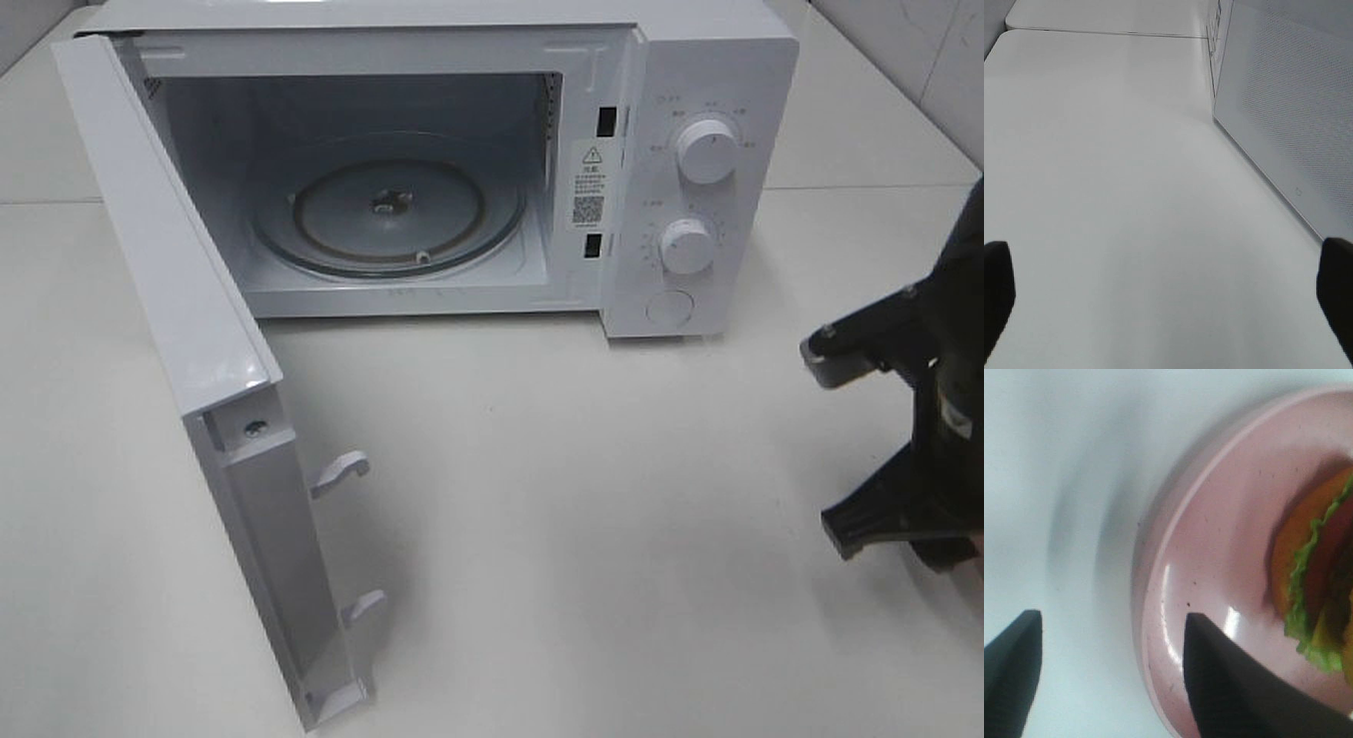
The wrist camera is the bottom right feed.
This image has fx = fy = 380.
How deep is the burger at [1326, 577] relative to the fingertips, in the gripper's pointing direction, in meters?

0.053 m along the approach axis.

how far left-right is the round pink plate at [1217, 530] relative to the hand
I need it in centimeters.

5.3 cm to the right, approximately.

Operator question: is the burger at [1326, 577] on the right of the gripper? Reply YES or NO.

YES

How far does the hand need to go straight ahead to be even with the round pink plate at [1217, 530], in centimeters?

Estimated 8.2 cm.

